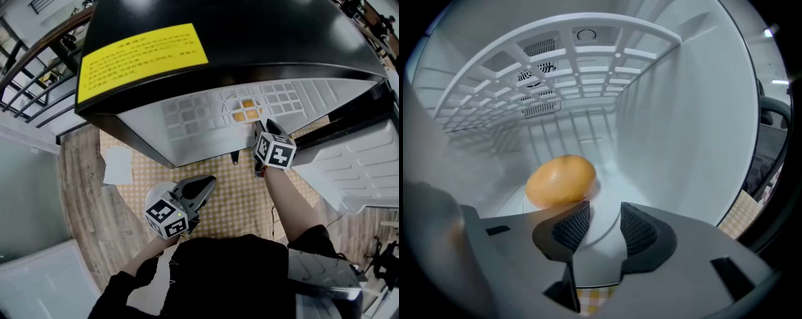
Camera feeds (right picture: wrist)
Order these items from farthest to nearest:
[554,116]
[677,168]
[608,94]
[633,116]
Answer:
[554,116], [608,94], [633,116], [677,168]

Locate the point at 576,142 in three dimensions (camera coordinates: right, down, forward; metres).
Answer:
(-0.059, -0.035, 0.205)

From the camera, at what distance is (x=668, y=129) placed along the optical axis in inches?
2.58

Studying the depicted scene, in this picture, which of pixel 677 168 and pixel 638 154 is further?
pixel 638 154

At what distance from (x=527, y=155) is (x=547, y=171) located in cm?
15.7

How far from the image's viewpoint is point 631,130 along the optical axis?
0.132 meters

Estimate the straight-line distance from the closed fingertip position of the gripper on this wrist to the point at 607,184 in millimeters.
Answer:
65

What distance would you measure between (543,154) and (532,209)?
130mm

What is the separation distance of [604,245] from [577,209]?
0.048 meters

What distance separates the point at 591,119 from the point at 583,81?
3.91 inches

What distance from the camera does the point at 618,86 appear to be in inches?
5.90

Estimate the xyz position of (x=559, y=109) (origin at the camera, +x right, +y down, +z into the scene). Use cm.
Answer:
(-9.4, -10.4, 17.9)

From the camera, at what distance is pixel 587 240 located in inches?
3.50

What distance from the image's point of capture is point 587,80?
96 mm

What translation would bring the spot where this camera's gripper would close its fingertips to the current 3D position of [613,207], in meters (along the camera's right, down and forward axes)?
(0.021, 0.015, 0.015)

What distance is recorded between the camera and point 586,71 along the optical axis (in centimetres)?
7.1

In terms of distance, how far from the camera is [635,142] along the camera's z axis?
5.02 inches

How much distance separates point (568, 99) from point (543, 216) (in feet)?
0.588

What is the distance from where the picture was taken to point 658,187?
87mm

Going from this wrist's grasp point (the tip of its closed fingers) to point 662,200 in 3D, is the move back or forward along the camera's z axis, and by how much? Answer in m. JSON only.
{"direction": "back", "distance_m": 0.025}

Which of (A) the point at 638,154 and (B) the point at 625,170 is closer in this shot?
(A) the point at 638,154

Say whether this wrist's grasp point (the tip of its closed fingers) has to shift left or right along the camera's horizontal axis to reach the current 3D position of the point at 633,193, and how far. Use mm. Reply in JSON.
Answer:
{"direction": "right", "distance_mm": 54}

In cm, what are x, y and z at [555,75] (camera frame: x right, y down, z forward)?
(-4.5, -7.8, 6.7)

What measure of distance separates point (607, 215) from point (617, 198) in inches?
1.35

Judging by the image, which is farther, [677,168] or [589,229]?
[589,229]

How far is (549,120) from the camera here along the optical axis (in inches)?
7.25

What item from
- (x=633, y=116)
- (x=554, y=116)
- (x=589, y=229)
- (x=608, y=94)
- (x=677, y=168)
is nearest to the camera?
(x=677, y=168)
